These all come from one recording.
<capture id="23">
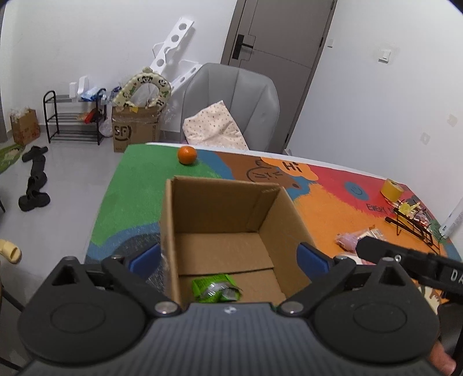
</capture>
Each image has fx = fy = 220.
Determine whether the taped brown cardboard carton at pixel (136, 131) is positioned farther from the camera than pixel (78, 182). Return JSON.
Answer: {"result": true}
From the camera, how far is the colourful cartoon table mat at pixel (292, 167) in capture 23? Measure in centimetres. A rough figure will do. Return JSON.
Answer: {"result_cm": 58}
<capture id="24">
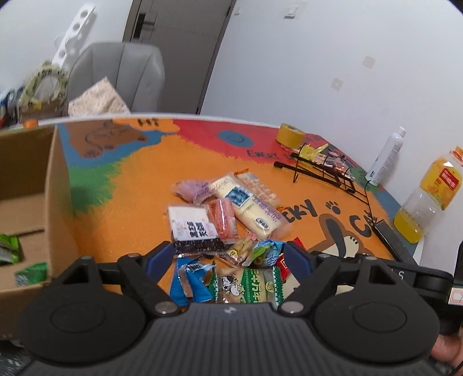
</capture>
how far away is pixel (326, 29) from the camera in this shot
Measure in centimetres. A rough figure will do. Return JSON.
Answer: {"result_cm": 79}
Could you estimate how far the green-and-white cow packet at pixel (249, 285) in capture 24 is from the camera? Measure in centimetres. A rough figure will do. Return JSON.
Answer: {"result_cm": 21}
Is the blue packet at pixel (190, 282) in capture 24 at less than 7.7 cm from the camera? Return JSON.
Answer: {"result": false}
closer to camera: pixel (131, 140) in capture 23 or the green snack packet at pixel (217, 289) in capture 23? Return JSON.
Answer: {"result": "green snack packet at pixel (217, 289) in capture 23"}
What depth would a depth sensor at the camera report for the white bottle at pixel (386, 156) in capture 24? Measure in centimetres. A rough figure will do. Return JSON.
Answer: {"result_cm": 59}
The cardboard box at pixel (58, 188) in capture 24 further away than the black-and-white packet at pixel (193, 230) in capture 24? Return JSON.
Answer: {"result": false}
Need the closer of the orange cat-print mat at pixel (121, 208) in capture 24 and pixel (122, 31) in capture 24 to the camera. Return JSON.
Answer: {"result": "orange cat-print mat at pixel (121, 208) in capture 24"}
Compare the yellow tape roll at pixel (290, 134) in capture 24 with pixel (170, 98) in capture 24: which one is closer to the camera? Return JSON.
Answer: {"result": "yellow tape roll at pixel (290, 134) in capture 24"}
